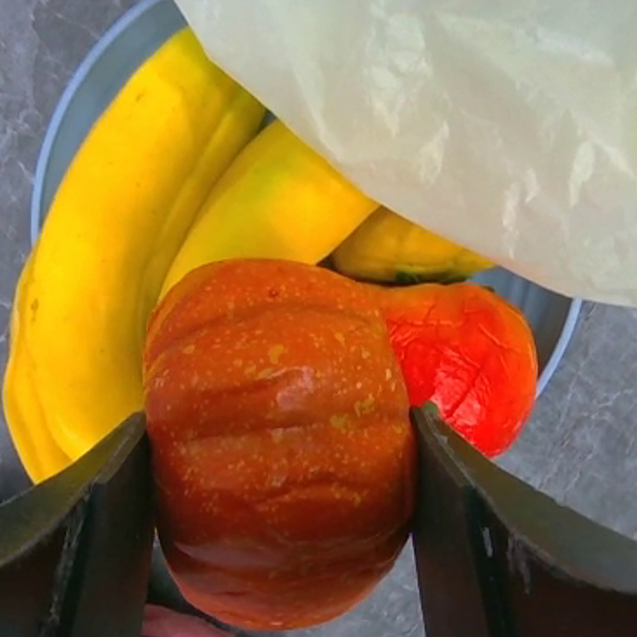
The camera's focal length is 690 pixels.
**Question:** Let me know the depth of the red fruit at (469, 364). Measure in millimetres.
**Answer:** 189 mm.

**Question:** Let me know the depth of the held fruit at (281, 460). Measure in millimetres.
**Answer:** 120 mm.

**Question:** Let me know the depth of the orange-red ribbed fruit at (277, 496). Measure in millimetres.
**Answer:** 118 mm.

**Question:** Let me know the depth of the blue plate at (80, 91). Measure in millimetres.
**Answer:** 242 mm.

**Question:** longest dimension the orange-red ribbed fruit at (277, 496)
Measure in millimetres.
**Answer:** 72 mm.

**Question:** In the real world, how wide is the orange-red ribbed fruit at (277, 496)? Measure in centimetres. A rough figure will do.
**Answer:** 5 cm.

